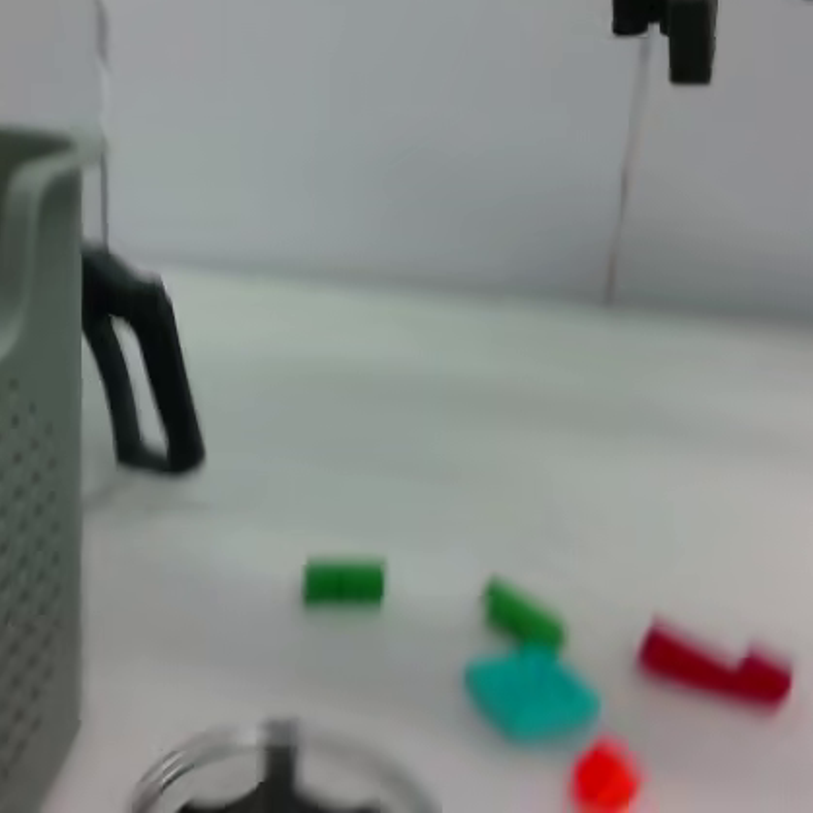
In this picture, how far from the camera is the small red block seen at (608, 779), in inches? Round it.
14 in
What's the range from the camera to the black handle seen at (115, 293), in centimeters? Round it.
50 cm
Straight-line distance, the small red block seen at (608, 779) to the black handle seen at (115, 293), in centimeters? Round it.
27 cm
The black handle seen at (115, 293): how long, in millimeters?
99 mm
